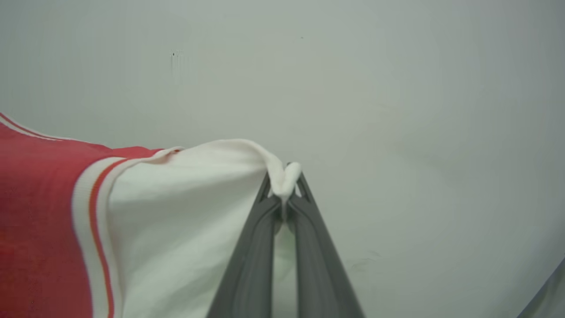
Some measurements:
I'm checking: point (461, 52) further than 20 centimeters from the camera? Yes or no?
yes
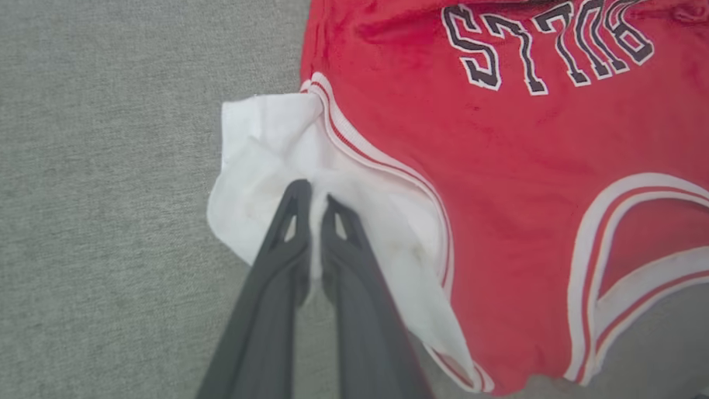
I'm checking: point (348, 265) further than 3 centimeters from the camera? Yes or no?
yes
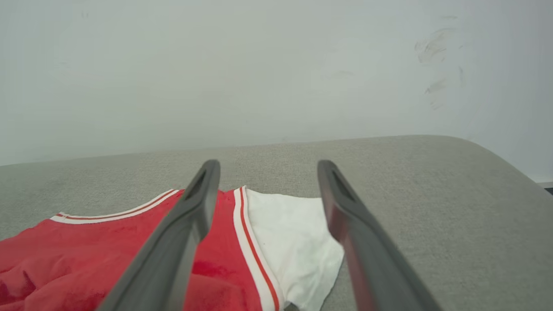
I'm checking: point (284, 38) further than 40 centimeters from the camera? Yes or no?
yes
